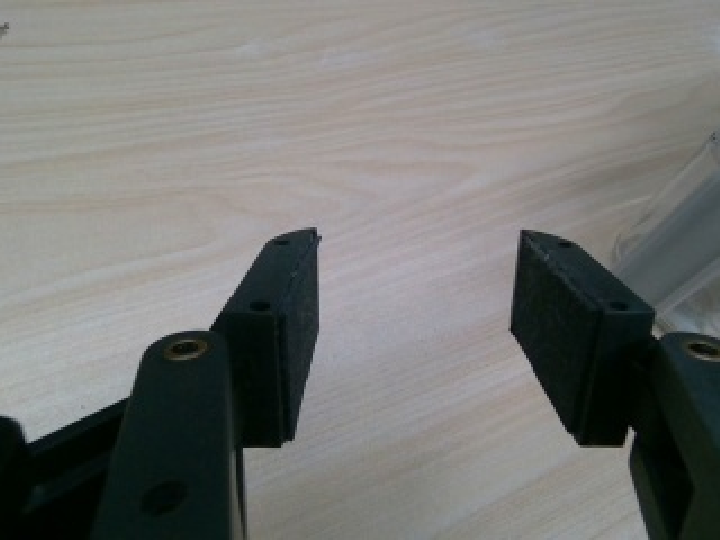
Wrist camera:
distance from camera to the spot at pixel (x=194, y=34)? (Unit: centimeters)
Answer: About 26.4 centimeters.
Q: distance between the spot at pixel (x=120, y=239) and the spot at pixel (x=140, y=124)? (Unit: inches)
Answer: Around 2.5 inches.
